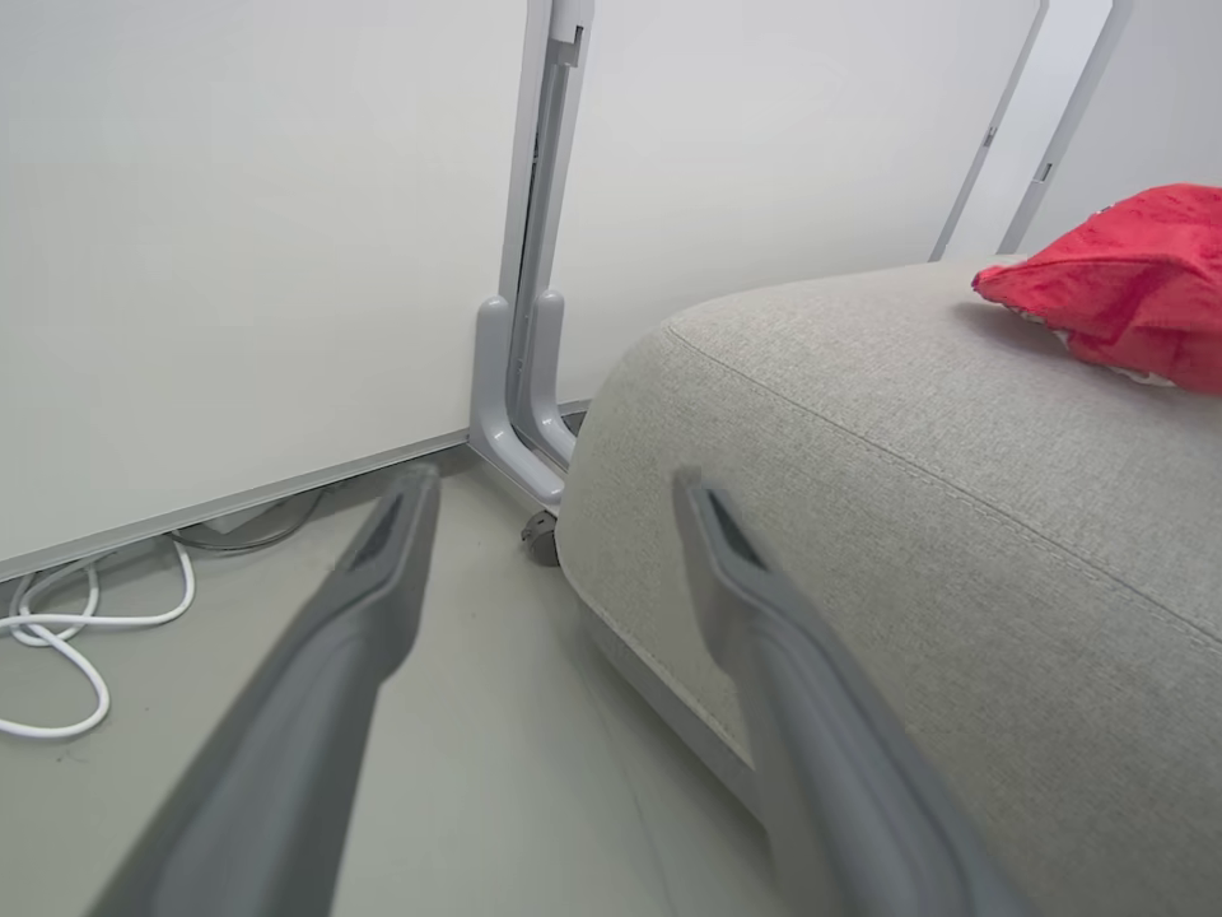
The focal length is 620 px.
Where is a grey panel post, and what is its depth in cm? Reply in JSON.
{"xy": [528, 320], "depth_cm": 72.1}
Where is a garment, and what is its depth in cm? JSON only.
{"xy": [1165, 293], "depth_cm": 31.3}
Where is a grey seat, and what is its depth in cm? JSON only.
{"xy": [974, 535], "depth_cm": 27.7}
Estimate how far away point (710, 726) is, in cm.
40.7
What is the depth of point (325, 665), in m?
0.068
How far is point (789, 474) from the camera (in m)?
0.334
